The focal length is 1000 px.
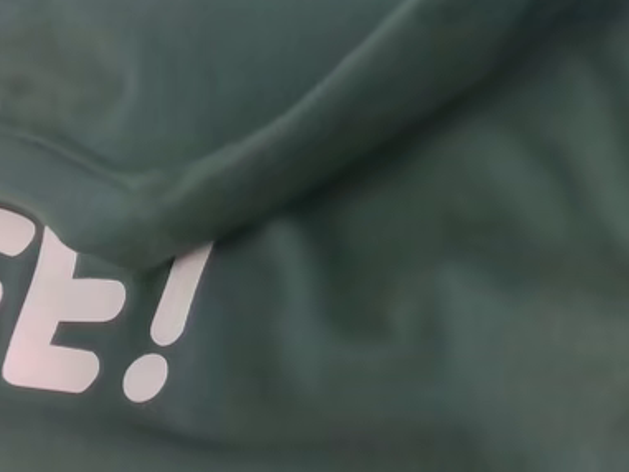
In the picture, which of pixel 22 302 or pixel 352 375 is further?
pixel 22 302

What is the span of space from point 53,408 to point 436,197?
0.118m

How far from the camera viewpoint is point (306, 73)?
0.297 m

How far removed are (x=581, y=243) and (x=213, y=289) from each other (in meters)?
0.099

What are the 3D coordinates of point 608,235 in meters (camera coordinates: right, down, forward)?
(0.072, 0.000, 0.242)

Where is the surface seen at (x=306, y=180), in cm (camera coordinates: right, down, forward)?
(-0.2, -1.5, 27.8)

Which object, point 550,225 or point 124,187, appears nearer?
point 550,225

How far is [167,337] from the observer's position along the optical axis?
0.272 m

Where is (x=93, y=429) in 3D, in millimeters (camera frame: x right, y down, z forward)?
(-58, 51, 267)

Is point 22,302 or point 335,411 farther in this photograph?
point 22,302

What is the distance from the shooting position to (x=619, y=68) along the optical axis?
0.262 metres

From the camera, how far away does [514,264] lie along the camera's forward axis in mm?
248

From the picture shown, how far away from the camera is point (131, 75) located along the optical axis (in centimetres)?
31.9

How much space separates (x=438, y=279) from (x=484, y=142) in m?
0.041

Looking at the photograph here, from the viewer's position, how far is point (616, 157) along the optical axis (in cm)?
25.2

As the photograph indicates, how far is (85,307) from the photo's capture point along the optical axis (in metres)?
0.286

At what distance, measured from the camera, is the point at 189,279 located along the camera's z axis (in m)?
0.280

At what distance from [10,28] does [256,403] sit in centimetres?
17.2

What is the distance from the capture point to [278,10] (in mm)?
313

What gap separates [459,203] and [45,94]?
14.7 cm

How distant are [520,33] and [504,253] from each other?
6.4 cm
